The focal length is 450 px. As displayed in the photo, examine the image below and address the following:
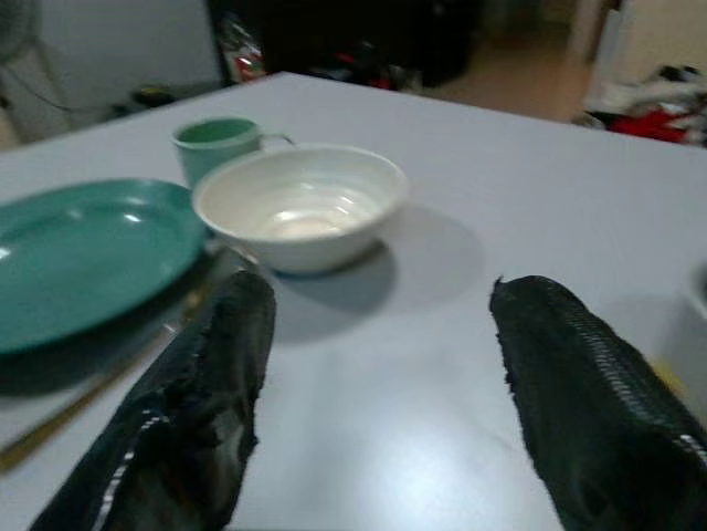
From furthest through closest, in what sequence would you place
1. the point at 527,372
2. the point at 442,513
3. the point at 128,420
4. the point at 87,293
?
the point at 87,293
the point at 442,513
the point at 527,372
the point at 128,420

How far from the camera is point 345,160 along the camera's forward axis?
0.395 m

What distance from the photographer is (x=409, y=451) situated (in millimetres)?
233

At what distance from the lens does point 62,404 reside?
268mm

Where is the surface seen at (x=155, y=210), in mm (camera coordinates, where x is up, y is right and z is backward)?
(46, -185, -417)

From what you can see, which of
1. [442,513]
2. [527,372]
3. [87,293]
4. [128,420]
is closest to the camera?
[128,420]

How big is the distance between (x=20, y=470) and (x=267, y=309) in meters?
0.237

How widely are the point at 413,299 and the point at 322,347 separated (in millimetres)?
80

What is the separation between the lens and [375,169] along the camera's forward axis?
38.0cm

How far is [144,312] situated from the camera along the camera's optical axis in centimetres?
32.1

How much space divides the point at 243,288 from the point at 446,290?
268 millimetres

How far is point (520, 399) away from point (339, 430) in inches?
7.09

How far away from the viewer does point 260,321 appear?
8.9cm

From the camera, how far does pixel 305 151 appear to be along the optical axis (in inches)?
15.83

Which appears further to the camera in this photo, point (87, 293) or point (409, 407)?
point (87, 293)

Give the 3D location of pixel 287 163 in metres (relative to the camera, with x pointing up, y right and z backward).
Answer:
(0.087, -0.059, -0.403)

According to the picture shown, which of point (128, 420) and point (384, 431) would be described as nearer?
point (128, 420)

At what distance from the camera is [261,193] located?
1.286ft

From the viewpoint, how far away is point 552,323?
0.074m

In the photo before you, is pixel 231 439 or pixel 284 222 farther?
pixel 284 222

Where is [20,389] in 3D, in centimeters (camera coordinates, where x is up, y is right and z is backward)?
(-8.0, -20.7, -27.8)

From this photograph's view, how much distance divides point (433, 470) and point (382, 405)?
0.152ft

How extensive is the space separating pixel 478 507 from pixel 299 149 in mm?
308
